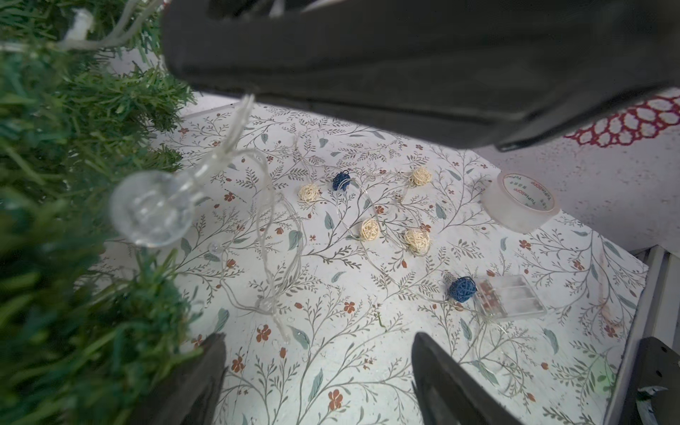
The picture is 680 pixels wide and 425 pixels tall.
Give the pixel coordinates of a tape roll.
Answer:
(521, 203)

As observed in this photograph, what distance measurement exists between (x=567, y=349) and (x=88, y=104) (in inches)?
21.29

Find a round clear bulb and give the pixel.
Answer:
[150,209]

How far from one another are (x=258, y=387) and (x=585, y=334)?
1.335 feet

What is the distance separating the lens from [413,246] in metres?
0.346

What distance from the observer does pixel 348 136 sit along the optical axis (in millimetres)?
496

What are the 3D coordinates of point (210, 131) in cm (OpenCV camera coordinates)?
(-21.7, -14.2, 45.8)

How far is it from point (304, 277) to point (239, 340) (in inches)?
3.79

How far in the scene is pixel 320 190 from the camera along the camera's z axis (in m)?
0.399

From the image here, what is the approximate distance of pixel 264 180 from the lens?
1.306 feet

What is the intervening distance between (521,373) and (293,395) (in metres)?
0.257

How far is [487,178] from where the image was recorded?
0.463m

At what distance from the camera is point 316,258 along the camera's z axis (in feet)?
1.062

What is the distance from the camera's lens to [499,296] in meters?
0.303

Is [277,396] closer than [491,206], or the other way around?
[277,396]

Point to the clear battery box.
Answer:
[508,296]

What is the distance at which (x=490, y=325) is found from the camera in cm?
29.7

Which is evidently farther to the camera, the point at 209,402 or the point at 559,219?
the point at 559,219

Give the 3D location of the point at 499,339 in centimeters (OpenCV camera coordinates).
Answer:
(21.4, 14.7, 28.8)

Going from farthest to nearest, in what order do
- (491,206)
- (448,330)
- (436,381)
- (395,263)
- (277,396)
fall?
(491,206), (395,263), (448,330), (277,396), (436,381)
